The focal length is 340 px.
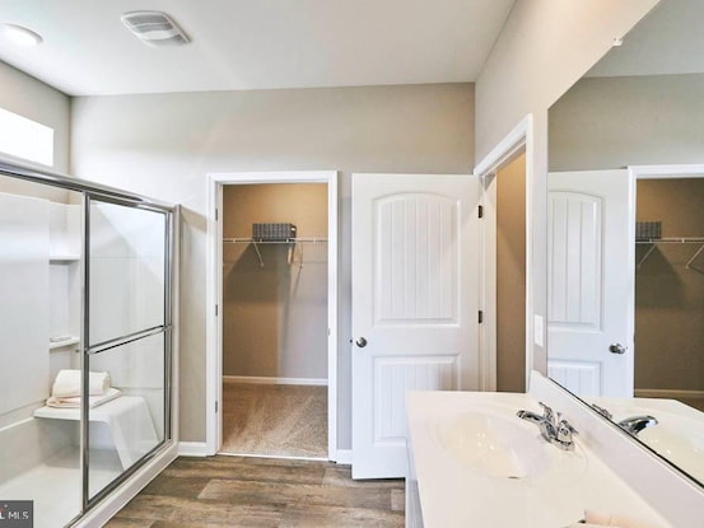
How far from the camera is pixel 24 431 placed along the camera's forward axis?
2149mm

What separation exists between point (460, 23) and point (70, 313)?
287 centimetres

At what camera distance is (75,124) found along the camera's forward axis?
8.92ft

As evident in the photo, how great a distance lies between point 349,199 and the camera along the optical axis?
253 centimetres

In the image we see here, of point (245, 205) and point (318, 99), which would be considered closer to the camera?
point (318, 99)

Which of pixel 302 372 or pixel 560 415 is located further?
pixel 302 372

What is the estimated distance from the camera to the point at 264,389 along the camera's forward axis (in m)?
4.01

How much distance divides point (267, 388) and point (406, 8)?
3812mm

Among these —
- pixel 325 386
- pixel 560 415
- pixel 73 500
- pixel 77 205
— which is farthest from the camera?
pixel 325 386

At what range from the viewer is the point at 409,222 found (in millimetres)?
2283

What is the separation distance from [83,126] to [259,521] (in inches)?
121

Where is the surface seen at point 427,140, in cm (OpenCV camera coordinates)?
(55, -89, 248)

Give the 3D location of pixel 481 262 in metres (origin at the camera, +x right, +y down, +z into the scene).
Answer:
(0.87, -0.01, 2.29)

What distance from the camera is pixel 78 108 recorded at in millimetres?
2714

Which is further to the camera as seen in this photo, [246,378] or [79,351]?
[246,378]

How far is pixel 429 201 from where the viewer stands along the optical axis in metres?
2.29

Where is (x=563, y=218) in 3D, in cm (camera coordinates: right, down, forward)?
(80, -17, 130)

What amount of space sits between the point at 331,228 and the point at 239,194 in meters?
2.13

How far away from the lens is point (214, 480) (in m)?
2.30

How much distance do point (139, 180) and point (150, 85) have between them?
693 mm

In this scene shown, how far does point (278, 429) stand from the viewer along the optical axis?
9.82ft

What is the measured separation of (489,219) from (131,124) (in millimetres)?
2756

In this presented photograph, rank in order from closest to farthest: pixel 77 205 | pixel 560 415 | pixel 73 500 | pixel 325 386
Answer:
pixel 560 415 → pixel 73 500 → pixel 77 205 → pixel 325 386
